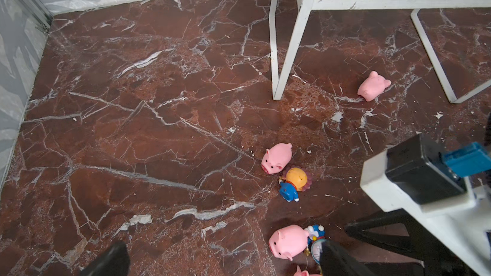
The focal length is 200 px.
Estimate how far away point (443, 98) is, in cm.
33.1
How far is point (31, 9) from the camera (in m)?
0.467
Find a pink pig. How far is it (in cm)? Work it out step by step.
Location: (375, 84)
Endpoints: (365, 98), (382, 76)
Apparent size = sqrt((382 - 365)**2 + (98 - 76)**2) = 28 px
True size ~ 4.2 cm
Depth = focal length * true size / apparent size = 200 * 4.2 / 28 = 30.0 cm
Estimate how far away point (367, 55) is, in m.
0.376
